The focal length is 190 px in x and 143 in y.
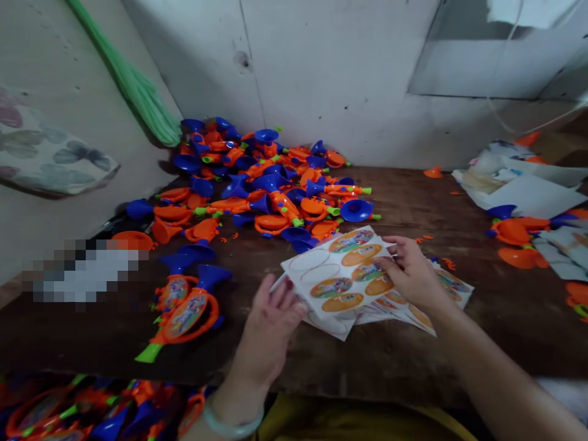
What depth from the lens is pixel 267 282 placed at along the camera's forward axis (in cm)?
30.8

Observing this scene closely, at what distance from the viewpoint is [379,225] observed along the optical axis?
19.43 inches

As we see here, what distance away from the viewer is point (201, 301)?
0.336 meters

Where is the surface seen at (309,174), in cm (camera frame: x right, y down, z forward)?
(5.3, -19.4, 61.1)

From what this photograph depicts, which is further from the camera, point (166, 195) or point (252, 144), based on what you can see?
point (252, 144)

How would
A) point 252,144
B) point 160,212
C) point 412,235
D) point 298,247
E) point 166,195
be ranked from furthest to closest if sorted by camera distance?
point 252,144
point 166,195
point 160,212
point 412,235
point 298,247

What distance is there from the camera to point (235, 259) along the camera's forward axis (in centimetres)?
45.2

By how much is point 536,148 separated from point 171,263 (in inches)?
39.70

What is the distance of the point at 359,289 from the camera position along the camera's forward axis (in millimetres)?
277

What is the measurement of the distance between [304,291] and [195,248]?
257mm

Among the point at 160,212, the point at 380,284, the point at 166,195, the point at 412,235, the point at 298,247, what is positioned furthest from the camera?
the point at 166,195

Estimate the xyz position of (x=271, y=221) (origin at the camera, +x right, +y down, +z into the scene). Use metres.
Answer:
(-0.052, 0.002, 0.478)

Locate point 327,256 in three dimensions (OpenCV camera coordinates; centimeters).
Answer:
(5.1, 7.3, 28.9)

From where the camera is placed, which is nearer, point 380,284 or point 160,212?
point 380,284

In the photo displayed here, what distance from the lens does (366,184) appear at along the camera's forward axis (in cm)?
64.8

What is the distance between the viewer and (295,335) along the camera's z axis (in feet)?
1.064

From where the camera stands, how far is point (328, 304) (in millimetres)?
295

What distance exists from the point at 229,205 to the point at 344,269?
1.035ft

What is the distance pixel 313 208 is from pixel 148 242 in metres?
0.397

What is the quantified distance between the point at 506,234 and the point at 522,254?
0.271ft

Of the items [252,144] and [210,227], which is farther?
[252,144]

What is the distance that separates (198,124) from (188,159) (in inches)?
6.48

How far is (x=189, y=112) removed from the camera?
0.698 meters
